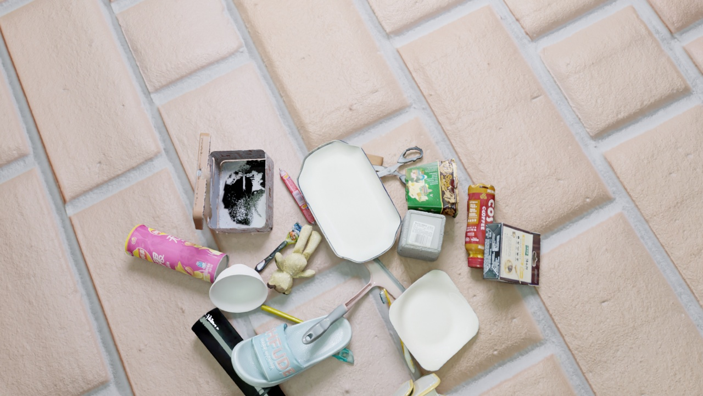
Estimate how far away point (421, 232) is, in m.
0.993
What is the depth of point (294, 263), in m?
1.040
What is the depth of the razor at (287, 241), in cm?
110.0
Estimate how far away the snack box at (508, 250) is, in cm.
103.0
